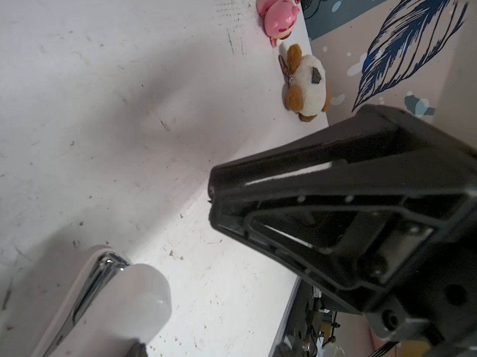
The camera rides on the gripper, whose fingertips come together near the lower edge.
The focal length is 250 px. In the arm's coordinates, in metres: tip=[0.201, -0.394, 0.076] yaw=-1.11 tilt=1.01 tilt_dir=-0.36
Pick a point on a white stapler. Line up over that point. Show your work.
White stapler: pixel (101, 322)
Where the gripper would land: (117, 326)
Gap right in the picture ≈ -0.030 m
Gap up in the picture ≈ 0.014 m
Picture right, in the arm's axes = (cos(yaw), sin(yaw)) = (cos(-1.11), sin(-1.11)) = (0.445, -0.896)
Picture up, in the arm's axes = (-sin(yaw), cos(yaw)) = (0.896, 0.445)
Move = gap right × picture right + gap up × picture up = -0.030 × (0.445, -0.896) + 0.014 × (0.896, 0.445) = (-0.001, 0.033) m
New position = tip + move = (0.201, -0.394) + (-0.001, 0.033) = (0.200, -0.361) m
Distance to move = √((-0.001)² + 0.033²) = 0.033 m
Lined up already (within 0.02 m)? 0.033 ≥ 0.02, so no
